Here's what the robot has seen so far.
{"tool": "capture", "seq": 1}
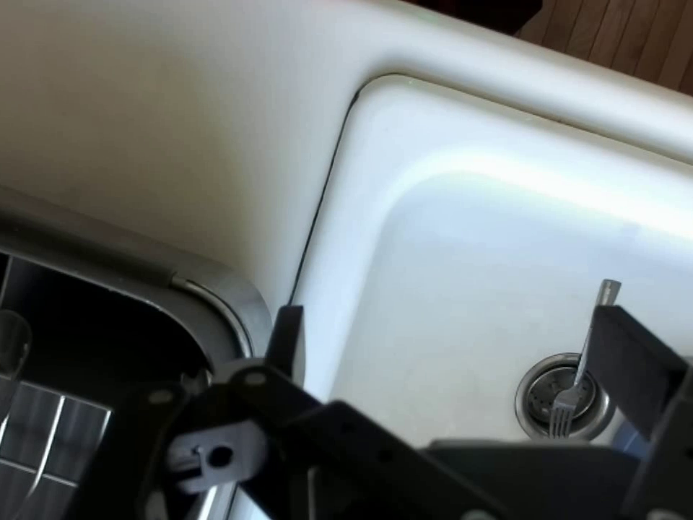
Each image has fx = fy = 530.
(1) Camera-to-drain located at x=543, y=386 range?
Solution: 59.0 cm.
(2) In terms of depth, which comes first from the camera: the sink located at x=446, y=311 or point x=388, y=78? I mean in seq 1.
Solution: Point x=388, y=78.
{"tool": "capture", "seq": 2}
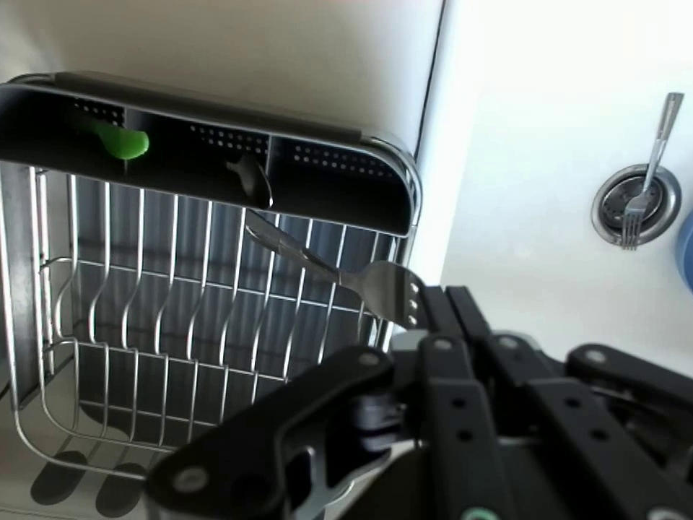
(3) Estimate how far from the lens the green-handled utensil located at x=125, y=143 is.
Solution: 34.7 cm.
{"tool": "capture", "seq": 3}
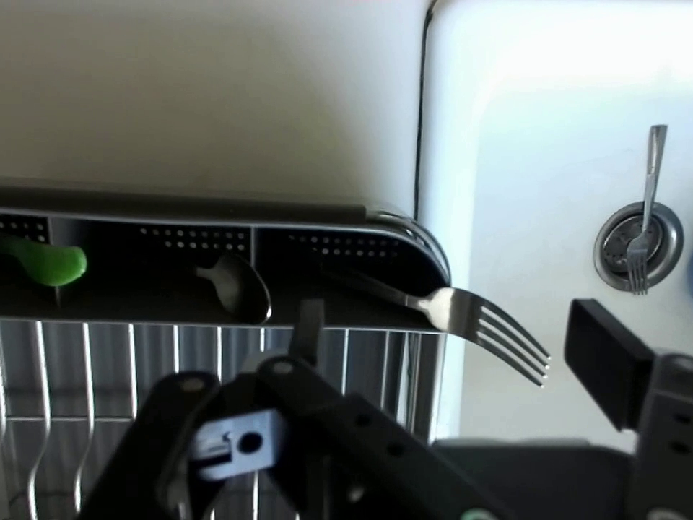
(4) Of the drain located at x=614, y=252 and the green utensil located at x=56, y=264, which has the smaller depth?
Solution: The green utensil.
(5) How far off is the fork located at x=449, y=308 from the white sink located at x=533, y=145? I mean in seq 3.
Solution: 39.4 cm.
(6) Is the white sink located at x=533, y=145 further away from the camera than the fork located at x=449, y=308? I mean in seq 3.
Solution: Yes.
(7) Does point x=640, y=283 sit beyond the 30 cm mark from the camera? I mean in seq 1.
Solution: Yes.
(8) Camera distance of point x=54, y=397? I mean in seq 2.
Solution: 54.6 cm.
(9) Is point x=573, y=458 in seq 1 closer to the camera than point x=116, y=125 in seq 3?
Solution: Yes.
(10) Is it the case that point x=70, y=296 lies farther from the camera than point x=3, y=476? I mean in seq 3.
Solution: No.
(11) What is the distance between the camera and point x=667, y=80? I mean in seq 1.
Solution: 128.5 cm.
